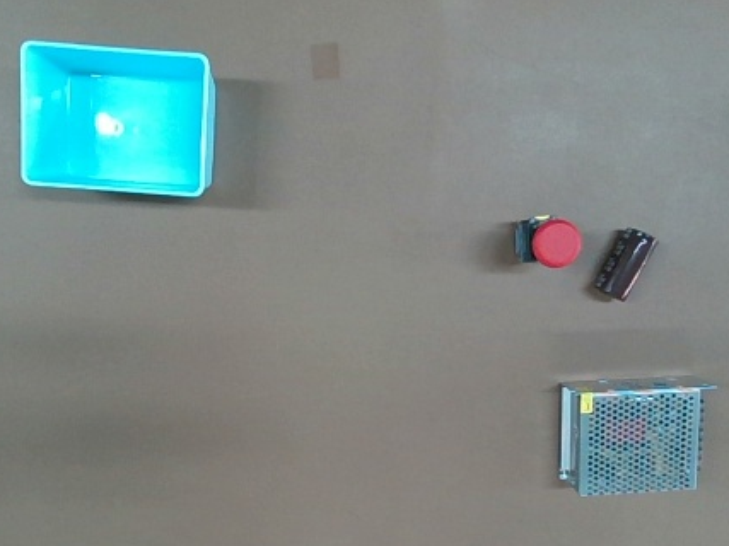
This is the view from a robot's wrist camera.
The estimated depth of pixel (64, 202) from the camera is 22.9 inches.
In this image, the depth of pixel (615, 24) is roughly 23.4 inches.
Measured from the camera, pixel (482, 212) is 23.8 inches away.
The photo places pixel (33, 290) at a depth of 23.2 inches.
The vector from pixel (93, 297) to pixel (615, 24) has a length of 20.5 inches.
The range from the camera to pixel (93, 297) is 23.3 inches.
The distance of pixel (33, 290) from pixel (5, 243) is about 1.9 inches.
